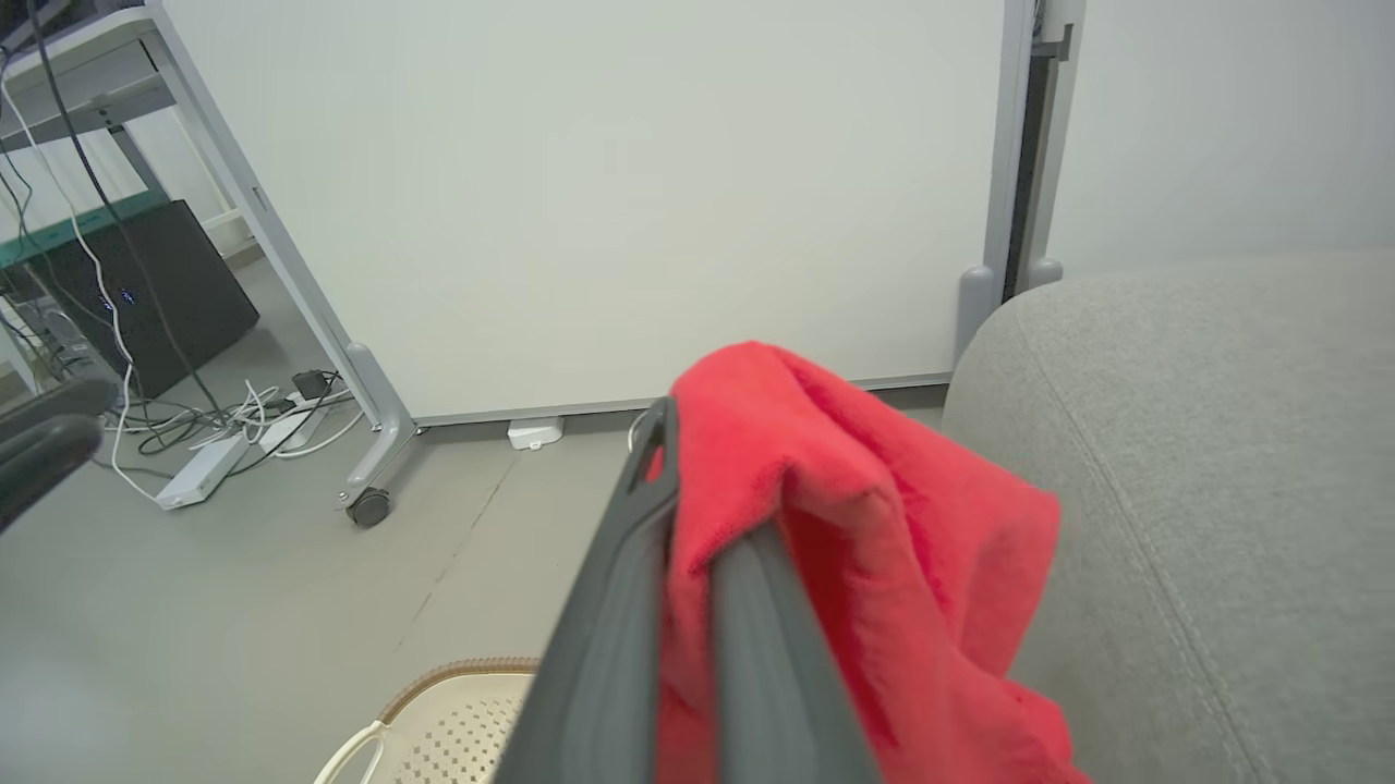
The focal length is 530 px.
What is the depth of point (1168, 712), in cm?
19.0
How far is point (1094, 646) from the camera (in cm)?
23.2
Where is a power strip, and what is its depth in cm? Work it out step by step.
Position in the image: (201, 475)
Edges: (169, 510), (240, 433)
Apparent size = sqrt((240 - 169)^2 + (510 - 433)^2) = 105 px
True size: about 20.2 cm
Depth = focal length * true size / apparent size = 530 * 20.2 / 105 = 102.0 cm
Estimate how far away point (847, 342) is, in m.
0.77
